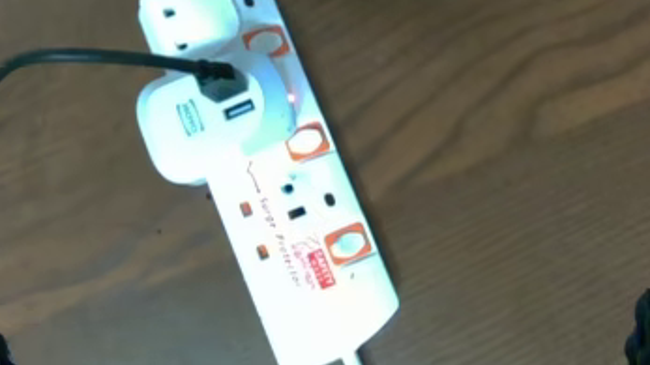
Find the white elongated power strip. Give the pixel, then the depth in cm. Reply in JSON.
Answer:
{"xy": [272, 191], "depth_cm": 29.9}

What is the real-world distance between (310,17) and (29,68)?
0.159 meters

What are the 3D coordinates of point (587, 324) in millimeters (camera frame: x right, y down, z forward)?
(135, 73, 320)

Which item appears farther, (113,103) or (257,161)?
(113,103)

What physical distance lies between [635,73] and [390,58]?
13.3 centimetres

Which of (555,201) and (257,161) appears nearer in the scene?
(257,161)

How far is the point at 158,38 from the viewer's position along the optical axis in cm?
30.3

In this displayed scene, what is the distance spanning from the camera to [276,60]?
305 mm

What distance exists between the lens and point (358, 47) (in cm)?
33.3

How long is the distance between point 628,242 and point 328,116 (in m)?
0.171

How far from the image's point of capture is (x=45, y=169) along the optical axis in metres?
0.327

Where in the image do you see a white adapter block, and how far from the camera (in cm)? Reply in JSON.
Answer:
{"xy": [188, 124], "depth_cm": 26.9}

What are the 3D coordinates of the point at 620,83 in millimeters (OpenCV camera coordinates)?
(160, -54, 331)

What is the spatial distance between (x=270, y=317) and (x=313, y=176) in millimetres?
71

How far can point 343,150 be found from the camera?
32.8 cm

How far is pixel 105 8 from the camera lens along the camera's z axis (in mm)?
334

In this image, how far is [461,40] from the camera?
333mm

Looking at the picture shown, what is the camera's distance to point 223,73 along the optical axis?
9.47 inches

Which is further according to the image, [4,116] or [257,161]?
[4,116]
